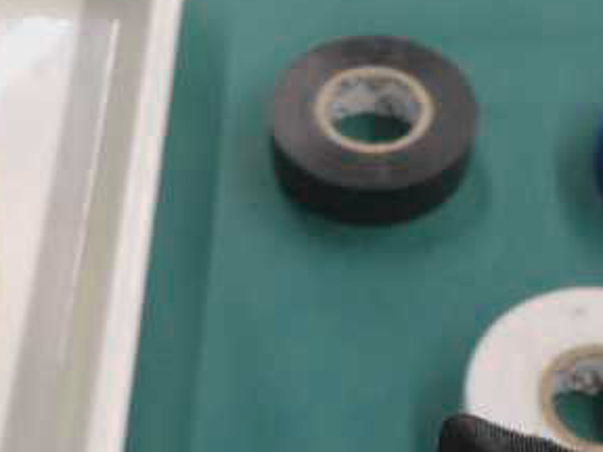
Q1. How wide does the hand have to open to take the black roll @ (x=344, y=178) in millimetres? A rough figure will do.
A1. 64 millimetres

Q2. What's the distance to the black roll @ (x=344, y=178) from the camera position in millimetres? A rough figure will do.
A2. 416 millimetres

